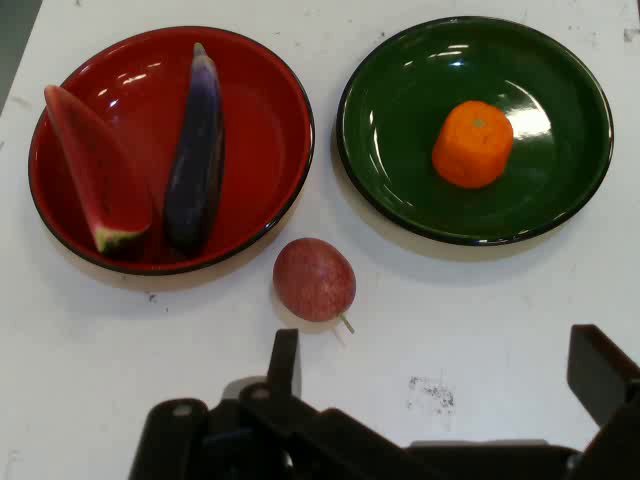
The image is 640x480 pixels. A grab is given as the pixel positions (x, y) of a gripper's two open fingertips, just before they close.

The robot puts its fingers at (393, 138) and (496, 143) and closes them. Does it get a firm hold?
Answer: No

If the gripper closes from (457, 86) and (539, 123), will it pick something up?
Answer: No

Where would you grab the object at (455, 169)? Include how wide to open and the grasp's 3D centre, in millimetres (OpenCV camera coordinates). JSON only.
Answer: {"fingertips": [[424, 139], [520, 161]], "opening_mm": 81, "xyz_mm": [127, -75, 512]}

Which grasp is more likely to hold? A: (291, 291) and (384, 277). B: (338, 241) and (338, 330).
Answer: B

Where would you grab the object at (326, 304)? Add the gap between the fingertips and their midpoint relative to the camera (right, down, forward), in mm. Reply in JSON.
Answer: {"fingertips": [[262, 297], [366, 271]], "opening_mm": 83, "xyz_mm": [-4, 35, 466]}

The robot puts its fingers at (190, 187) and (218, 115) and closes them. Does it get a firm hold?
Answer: No

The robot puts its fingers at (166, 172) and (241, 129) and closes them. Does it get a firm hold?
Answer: Yes

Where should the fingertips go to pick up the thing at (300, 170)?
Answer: [[169, 161], [240, 126]]

